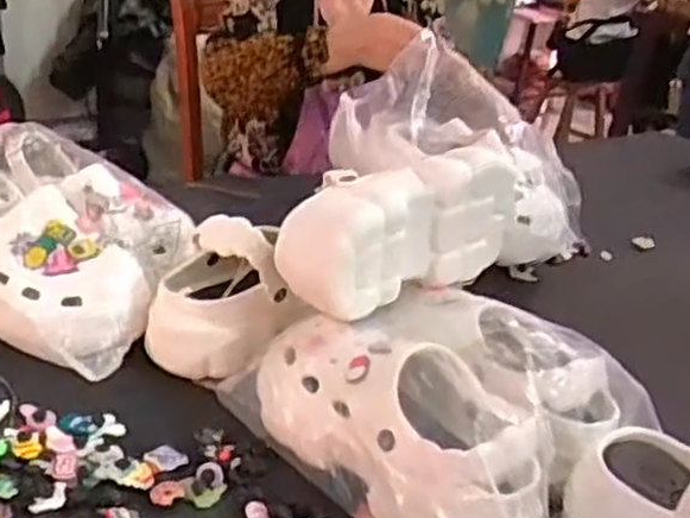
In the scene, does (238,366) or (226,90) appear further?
(226,90)

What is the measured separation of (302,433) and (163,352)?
0.168 m

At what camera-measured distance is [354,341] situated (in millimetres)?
674

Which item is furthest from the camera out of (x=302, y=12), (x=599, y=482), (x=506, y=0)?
(x=506, y=0)

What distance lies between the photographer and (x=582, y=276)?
1.113 meters

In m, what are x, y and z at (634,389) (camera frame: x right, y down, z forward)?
(0.215, 0.097, 0.642)

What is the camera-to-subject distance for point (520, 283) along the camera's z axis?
98.6 centimetres

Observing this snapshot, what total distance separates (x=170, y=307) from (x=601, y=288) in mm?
614

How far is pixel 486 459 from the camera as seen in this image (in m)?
0.536

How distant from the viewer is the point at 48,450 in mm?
617

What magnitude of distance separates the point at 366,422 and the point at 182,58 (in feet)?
3.837

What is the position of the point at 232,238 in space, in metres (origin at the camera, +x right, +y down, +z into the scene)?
(-0.097, -0.018, 0.721)

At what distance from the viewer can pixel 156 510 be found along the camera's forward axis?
1.903ft

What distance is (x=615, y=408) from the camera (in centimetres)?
65.2

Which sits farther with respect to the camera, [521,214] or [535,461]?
[521,214]

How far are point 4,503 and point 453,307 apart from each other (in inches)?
14.94

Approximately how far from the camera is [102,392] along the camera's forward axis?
0.685 m

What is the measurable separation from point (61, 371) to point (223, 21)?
2.540 feet

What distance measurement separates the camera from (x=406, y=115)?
3.412 ft

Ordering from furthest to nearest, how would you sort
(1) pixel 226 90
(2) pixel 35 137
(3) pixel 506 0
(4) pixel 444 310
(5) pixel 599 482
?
(3) pixel 506 0 > (1) pixel 226 90 > (2) pixel 35 137 > (4) pixel 444 310 > (5) pixel 599 482

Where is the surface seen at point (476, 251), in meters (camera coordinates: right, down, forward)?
(0.121, -0.007, 0.790)

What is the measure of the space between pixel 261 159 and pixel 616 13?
1.737 meters
